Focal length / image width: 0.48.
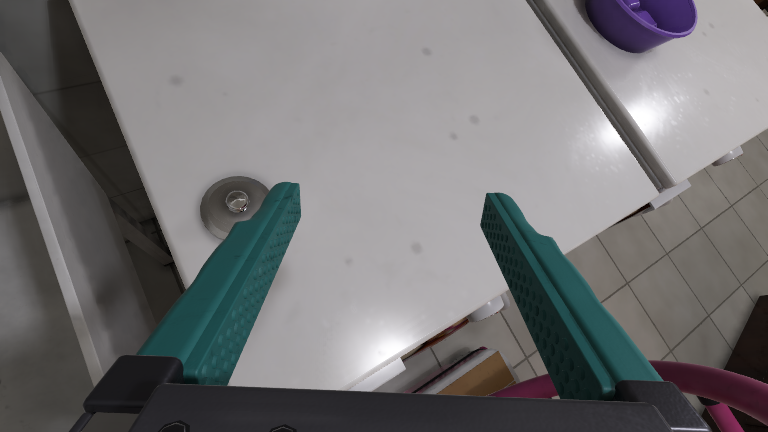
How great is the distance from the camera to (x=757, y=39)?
2.555ft

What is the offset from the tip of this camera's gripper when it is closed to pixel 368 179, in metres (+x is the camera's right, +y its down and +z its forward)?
(-0.021, -0.035, 0.247)

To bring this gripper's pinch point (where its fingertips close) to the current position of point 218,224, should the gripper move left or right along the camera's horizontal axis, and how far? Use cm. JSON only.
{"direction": "left", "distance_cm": 15.6}

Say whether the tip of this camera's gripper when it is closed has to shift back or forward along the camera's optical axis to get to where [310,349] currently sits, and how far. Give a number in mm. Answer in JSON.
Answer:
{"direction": "forward", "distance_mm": 172}

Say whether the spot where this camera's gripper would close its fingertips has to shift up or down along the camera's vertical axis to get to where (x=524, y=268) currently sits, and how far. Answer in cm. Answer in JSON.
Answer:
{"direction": "down", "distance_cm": 2.2}

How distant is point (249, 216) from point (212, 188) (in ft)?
0.146

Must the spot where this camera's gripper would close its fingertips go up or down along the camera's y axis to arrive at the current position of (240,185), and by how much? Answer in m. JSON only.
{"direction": "up", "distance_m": 0.025}

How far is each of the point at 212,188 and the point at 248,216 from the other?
0.044 meters

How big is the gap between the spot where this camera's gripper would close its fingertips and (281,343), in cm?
22.5

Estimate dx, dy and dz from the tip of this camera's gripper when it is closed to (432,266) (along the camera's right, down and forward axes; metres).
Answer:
(0.048, 0.059, 0.233)

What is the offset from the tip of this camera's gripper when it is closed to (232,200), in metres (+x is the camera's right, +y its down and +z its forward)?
(-0.140, -0.009, 0.171)

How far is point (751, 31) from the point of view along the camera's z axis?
2.570 ft

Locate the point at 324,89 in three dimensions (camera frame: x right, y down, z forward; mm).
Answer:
(-69, -147, 439)

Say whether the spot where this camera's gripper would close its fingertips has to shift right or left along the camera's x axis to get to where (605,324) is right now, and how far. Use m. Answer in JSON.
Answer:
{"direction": "right", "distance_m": 0.050}

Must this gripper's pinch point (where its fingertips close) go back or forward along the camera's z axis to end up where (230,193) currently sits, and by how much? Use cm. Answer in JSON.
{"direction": "forward", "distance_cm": 17.3}

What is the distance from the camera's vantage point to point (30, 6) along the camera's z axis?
0.476 m

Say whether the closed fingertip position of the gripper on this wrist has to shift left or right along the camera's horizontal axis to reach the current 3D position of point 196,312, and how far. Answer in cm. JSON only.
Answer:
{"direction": "left", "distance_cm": 4.7}

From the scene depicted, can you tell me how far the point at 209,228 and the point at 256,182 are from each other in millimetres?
62

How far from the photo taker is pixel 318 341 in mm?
344

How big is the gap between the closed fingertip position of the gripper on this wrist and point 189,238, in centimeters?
25.3
